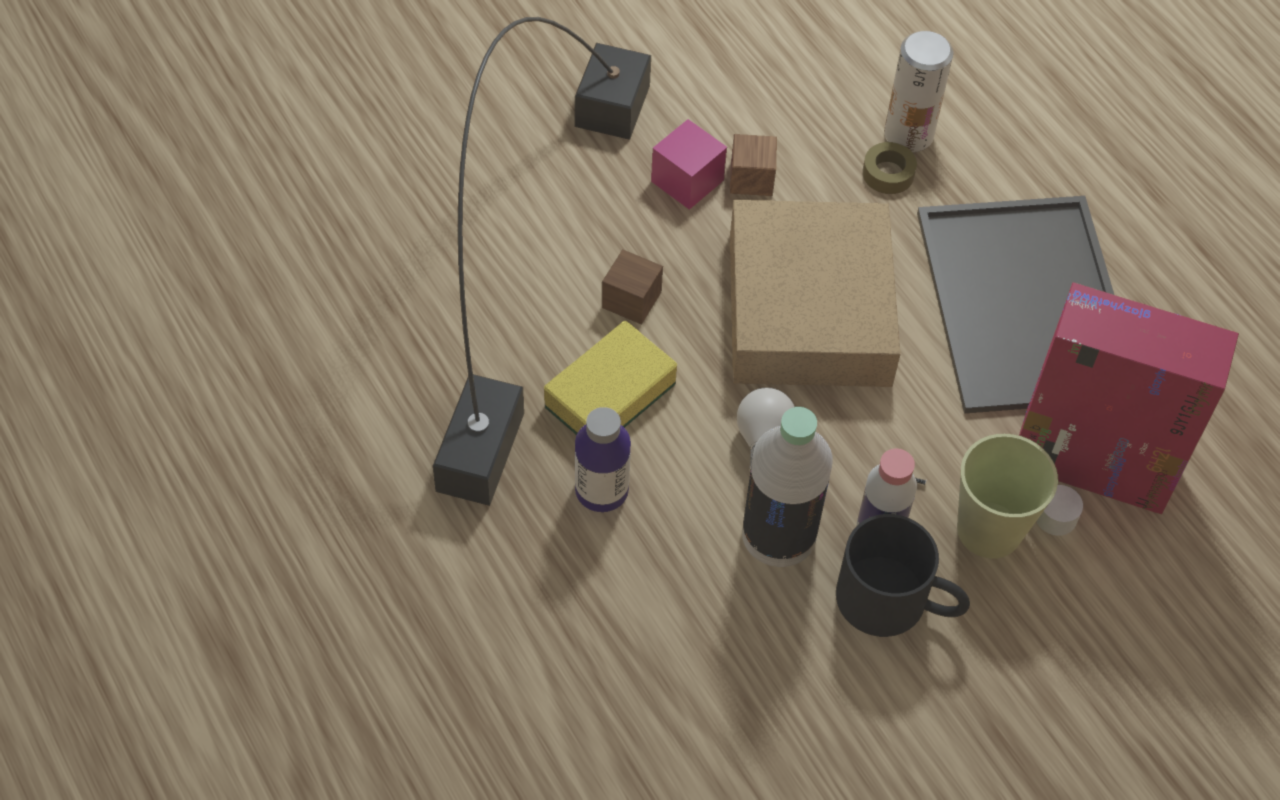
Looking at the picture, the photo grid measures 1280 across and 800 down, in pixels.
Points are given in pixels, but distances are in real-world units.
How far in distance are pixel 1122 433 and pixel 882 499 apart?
0.739 ft

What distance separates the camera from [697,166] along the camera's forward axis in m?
1.981

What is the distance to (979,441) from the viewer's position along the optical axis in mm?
1758

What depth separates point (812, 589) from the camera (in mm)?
1784

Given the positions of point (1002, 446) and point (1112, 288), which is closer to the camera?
point (1002, 446)

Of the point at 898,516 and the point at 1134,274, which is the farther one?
the point at 1134,274

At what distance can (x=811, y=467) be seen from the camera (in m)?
1.676

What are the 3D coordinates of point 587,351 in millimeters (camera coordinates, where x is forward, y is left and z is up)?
(1877, 50, 46)

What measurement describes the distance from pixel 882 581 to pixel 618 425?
0.929 ft

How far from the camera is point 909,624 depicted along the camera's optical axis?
1.754m

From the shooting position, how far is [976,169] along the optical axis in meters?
2.059

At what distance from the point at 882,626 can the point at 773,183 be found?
19.96 inches

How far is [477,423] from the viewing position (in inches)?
71.07

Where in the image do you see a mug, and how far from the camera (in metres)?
[892,568], 1.794 metres

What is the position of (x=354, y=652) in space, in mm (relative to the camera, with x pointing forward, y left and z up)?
(1738, 252, -223)

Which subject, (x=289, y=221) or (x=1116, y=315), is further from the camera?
(x=289, y=221)

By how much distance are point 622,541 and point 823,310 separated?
299 mm

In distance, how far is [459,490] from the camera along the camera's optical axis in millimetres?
1812
